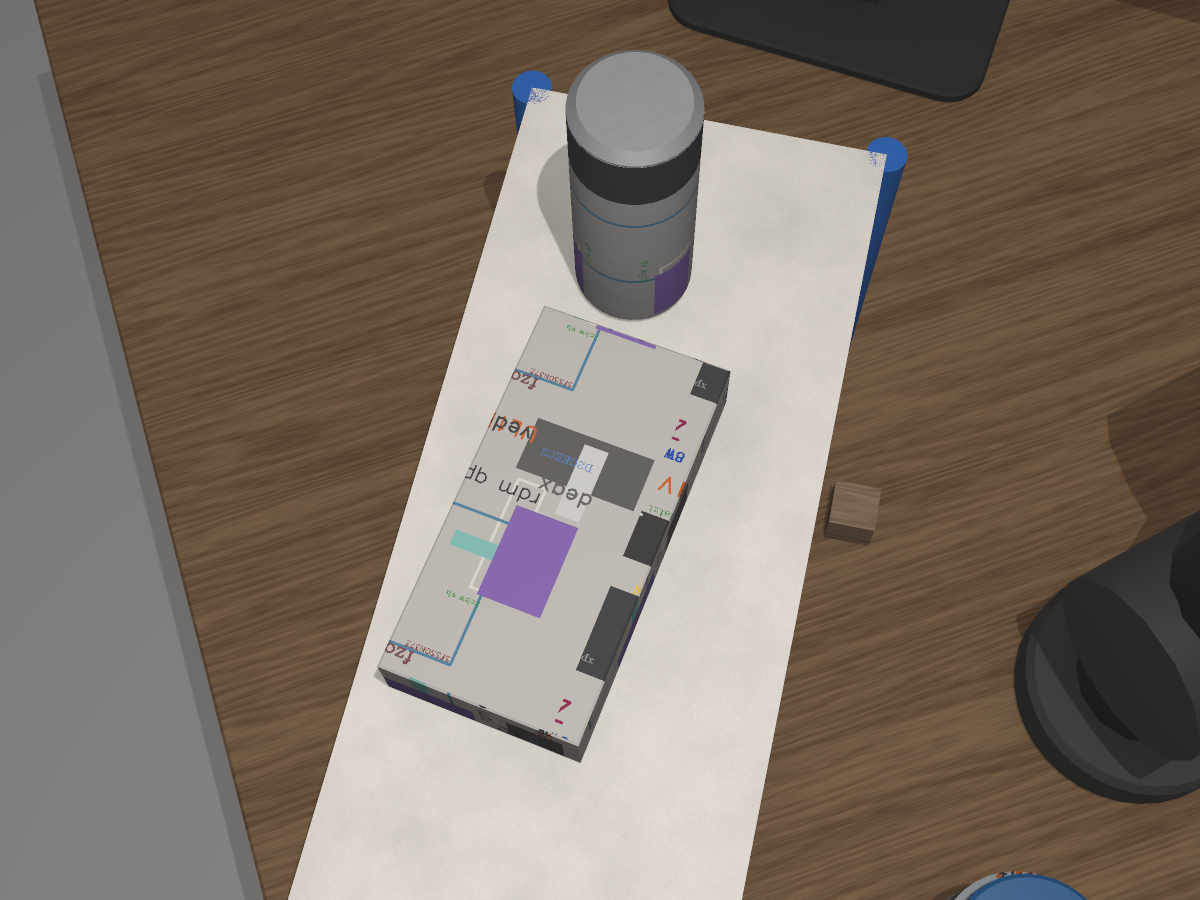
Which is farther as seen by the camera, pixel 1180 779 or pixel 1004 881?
pixel 1180 779

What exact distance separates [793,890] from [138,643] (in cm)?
115.5

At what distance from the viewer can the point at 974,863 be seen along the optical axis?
842 millimetres

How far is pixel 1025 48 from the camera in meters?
1.04

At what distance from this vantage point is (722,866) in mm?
612

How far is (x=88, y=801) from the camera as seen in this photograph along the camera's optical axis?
5.683 ft

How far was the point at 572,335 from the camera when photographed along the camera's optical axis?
66.3 cm

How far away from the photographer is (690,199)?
628 millimetres

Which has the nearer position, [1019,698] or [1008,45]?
[1019,698]

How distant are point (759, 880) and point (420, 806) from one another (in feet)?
0.93

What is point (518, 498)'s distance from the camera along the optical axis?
635 millimetres

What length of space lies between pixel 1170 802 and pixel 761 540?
1.135 ft

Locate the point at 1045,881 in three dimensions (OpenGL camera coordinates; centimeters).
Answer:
(20.5, -19.9, -71.5)

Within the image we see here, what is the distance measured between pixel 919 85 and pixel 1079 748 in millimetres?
445

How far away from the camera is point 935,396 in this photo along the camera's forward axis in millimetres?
947

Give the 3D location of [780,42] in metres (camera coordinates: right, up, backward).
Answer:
(0.120, 0.272, -1.035)

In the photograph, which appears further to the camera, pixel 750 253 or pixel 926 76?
pixel 926 76
